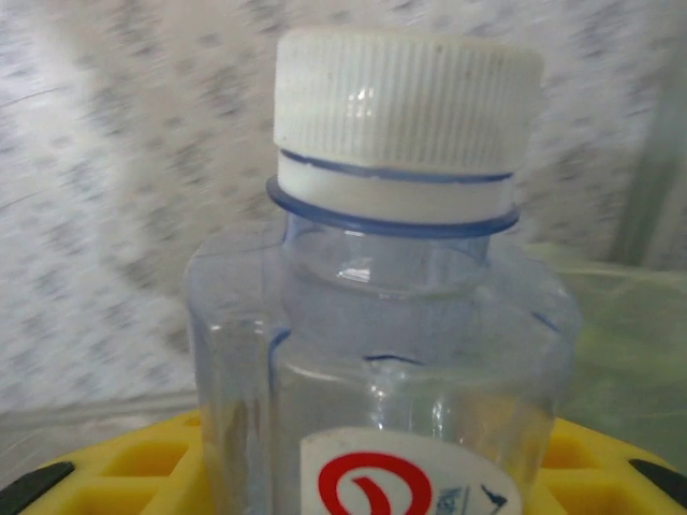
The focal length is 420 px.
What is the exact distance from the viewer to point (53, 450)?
23.70 inches

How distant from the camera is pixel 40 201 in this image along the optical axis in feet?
1.479

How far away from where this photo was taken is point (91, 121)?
0.403m

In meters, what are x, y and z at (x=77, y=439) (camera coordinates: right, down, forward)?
(-0.393, 0.267, 0.611)

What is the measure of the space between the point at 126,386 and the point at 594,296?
0.651 metres

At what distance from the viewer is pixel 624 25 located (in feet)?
1.226

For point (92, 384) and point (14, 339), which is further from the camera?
point (92, 384)

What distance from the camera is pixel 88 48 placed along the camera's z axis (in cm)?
36.5

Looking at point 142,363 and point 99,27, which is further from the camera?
point 142,363

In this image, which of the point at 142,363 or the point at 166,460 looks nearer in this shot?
the point at 166,460

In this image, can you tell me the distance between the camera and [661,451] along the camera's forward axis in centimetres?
35.9

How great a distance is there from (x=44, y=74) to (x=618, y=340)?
1.839 feet

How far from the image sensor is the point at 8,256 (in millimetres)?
493

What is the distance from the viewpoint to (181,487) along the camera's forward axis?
0.188 feet

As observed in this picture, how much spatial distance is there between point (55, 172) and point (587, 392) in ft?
1.900

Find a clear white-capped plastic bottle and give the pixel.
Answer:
[397,323]

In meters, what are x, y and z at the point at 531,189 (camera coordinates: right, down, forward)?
(0.212, -0.078, 0.474)

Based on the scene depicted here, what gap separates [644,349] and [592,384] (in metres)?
0.066
